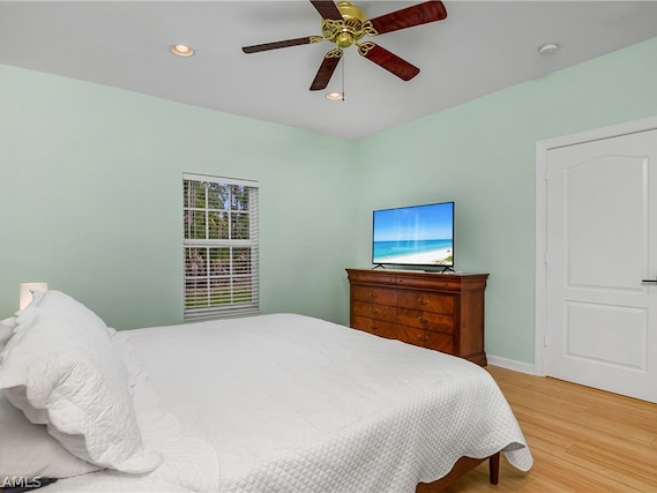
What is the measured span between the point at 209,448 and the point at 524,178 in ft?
11.3

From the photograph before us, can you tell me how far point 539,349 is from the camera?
3.28m

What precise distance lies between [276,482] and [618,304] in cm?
305

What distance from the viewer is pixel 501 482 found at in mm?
1787

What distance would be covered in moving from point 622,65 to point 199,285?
4.25m

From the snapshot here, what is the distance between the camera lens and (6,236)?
2.96 m

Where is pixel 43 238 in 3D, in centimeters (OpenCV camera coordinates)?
(-243, -7, 311)

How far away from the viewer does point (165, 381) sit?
1.54m

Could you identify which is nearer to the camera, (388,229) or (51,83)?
(51,83)

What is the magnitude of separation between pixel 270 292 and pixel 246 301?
0.30 metres

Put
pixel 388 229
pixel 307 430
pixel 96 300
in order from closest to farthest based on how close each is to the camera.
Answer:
pixel 307 430 < pixel 96 300 < pixel 388 229

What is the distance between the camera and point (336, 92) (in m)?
3.53

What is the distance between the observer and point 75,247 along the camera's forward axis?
324 cm

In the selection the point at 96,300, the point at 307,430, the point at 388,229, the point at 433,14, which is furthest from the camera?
the point at 388,229

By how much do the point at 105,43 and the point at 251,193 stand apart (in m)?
1.96

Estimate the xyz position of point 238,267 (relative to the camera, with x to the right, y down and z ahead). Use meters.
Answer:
(-1.04, 0.24, 4.20)

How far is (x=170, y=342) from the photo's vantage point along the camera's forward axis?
2.15m

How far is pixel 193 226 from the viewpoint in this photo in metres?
3.91

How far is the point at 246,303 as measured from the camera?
13.9 ft

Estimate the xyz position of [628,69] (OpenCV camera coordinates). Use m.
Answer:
(2.30, -1.35, 2.78)

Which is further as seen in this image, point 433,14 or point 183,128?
point 183,128

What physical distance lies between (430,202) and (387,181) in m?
0.74
